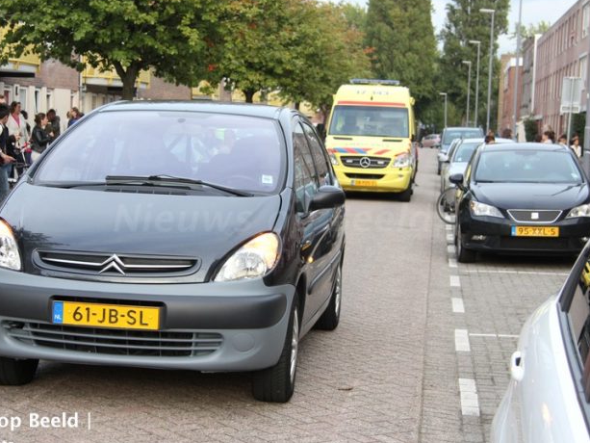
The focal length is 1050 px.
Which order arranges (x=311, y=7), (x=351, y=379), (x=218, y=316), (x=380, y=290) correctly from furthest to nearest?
(x=311, y=7)
(x=380, y=290)
(x=351, y=379)
(x=218, y=316)

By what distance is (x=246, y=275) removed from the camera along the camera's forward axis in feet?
17.8

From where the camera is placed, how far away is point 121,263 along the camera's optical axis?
534 cm

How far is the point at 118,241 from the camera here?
17.8ft

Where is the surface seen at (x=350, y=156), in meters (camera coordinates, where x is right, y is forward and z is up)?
(1.23, 23.25, 1.43)

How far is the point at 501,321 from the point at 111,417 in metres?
4.58

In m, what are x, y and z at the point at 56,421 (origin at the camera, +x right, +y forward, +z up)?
(-1.21, 5.29, -1.01)

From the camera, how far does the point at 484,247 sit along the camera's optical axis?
12.7 m

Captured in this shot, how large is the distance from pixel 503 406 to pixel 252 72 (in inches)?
1298

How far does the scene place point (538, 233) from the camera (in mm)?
12493

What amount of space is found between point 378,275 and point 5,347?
6.81m

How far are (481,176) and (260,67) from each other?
23544 millimetres

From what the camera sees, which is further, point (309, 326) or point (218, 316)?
point (309, 326)

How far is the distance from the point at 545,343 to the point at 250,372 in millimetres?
3319

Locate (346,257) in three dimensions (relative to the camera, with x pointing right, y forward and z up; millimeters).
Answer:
(644, 13302, -456)

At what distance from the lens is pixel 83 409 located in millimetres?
5511

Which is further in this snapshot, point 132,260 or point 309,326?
point 309,326

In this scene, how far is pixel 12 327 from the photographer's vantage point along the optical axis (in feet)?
17.8

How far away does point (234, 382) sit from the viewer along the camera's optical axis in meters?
6.24

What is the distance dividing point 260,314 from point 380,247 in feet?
31.3

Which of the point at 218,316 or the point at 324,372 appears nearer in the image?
the point at 218,316

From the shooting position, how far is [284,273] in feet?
18.3

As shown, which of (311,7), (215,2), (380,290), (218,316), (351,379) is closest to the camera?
(218,316)
